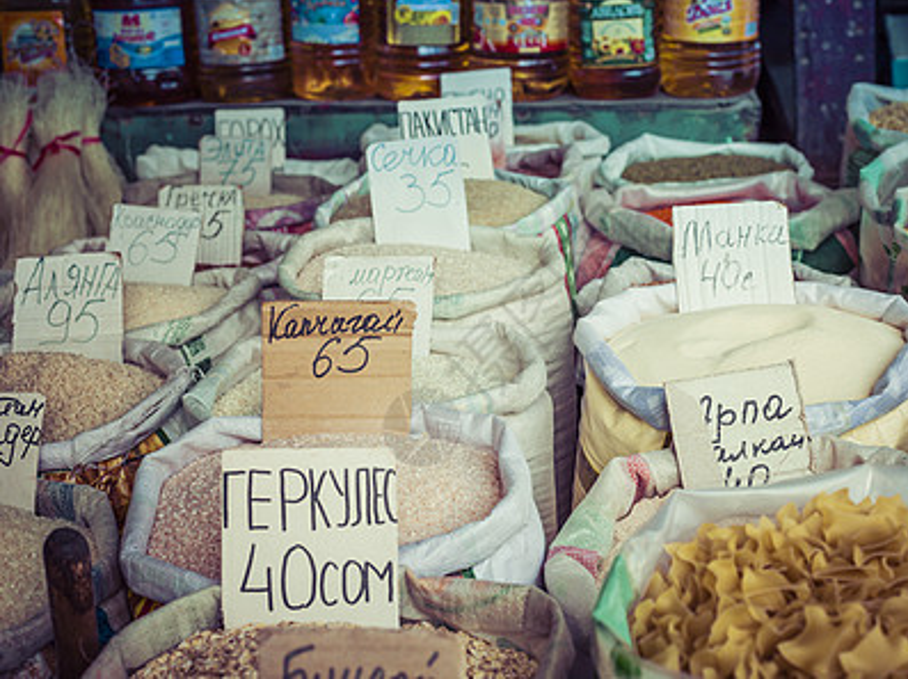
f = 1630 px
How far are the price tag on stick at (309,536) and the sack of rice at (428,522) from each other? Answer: Around 16.9 cm.
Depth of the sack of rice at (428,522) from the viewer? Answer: Looks like 179.2 cm.
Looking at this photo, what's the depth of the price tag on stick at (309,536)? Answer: Looks like 166.8 cm.
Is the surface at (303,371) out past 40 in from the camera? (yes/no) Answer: Yes
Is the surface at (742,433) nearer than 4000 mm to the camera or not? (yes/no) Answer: Yes
